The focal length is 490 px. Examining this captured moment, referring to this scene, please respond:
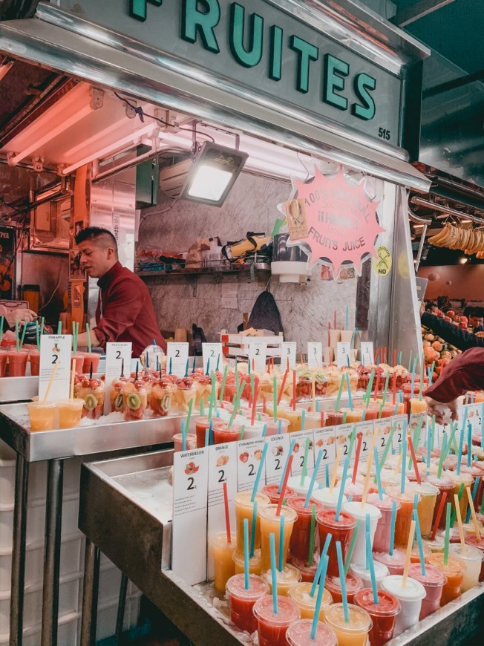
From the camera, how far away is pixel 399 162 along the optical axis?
12.0 ft

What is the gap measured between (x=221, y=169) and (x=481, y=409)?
2.49 m

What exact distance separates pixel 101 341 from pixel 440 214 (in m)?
3.94

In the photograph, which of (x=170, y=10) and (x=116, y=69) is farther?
(x=170, y=10)

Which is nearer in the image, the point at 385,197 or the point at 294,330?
the point at 385,197

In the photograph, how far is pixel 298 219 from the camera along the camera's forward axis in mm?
3385

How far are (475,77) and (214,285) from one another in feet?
13.2

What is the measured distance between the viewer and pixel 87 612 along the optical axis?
1.97m

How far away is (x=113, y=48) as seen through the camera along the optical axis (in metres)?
2.12

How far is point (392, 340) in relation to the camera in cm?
435

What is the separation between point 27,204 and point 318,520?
748 cm

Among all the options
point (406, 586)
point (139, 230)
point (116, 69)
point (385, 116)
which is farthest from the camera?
point (139, 230)

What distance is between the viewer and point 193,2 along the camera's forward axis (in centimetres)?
252

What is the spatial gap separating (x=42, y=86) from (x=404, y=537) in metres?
3.91

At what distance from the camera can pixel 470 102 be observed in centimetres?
430

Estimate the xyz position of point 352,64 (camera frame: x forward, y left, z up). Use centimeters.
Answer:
(341, -77, 181)

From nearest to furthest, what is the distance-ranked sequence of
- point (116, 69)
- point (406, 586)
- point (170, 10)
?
point (406, 586) < point (116, 69) < point (170, 10)

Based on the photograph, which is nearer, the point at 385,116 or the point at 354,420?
the point at 354,420

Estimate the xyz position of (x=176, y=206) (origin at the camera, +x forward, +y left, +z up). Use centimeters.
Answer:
(797, 107, 189)

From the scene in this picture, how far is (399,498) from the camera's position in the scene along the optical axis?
168cm

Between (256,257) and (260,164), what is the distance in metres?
1.16

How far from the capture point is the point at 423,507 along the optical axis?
1.72 m

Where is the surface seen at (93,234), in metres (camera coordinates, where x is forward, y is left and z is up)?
(4.10, 1.25, 0.74)
